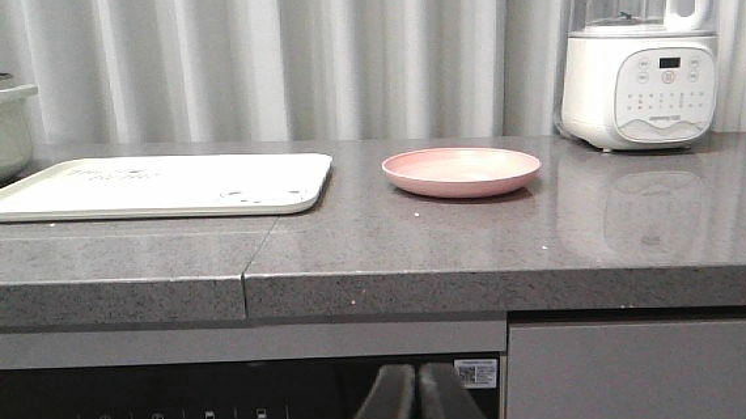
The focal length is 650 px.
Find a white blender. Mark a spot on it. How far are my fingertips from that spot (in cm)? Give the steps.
Where the fingertips would meet: at (418, 414), depth ≈ 12.0 cm
White blender: at (641, 42), depth ≈ 90.9 cm
Forward = object depth - fingertip depth = 90.9 - 12.0 = 78.9 cm
Right of the fingertips ≈ 31.1 cm
Down from the fingertips ≈ -32.3 cm
Total distance = sqrt(forward^2 + right^2 + down^2) = sqrt(78.9^2 + 31.1^2 + (-32.3)^2) = 90.8 cm
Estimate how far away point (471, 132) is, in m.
1.18
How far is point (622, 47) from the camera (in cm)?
91.2
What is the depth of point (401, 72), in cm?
113.3
